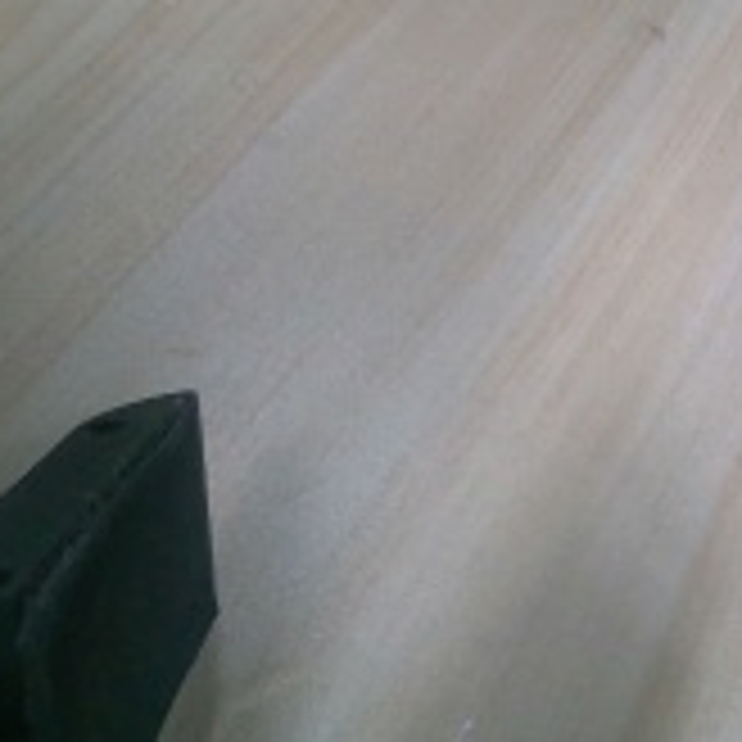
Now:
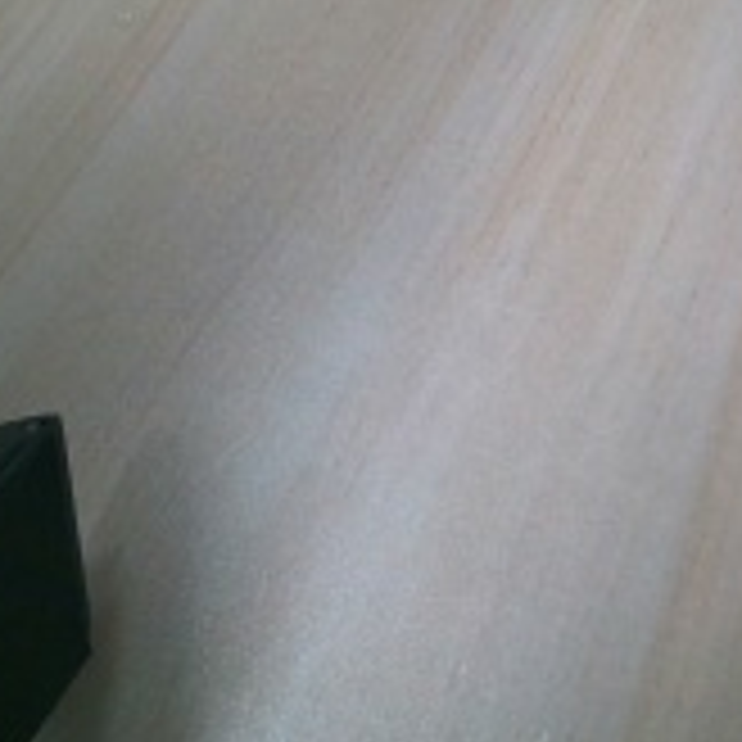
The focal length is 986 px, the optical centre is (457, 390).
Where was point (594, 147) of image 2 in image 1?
[632, 288]
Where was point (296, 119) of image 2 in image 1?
[383, 210]
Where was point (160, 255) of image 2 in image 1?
[251, 309]
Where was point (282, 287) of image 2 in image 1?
[356, 359]
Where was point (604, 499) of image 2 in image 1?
[602, 596]
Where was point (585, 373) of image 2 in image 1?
[601, 485]
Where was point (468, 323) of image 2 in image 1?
[509, 423]
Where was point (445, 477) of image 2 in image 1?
[475, 554]
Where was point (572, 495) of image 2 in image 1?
[577, 588]
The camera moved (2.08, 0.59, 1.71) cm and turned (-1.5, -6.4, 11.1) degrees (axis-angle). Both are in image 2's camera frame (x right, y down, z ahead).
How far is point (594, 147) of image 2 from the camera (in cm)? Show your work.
Match in image 1: (632, 288)
Lens distortion: small
With the camera's turn undone = (632, 288) rotated by (1.5, 6.4, -11.1) degrees = (722, 215)
Parallax in x = 722 − 594 = 128 px
Pixels from centre = 722 − 457 = 265 px
Depth = (focal length × move right − pixels from centre × move ahead) / parallax = (986 × 2.08 − 265 × 1.71) / 128 = (2050.88 − 453.15) / 128 = 1597.73 / 128 = 12.5 cm
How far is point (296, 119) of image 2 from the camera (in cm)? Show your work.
Match in image 1: (383, 210)
Lens distortion: small
With the camera's turn undone = (383, 210) rotated by (1.5, 6.4, -11.1) degrees = (457, 191)
Parallax in x = 457 − 296 = 161 px
Pixels from centre = 457 − 457 = 0 px
Depth = (focal length × move right − pixels from centre × move ahead) / parallax = (986 × 2.08 − 0 × 1.71) / 161 = (2050.88 − 0) / 161 = 2050.88 / 161 = 12.7 cm
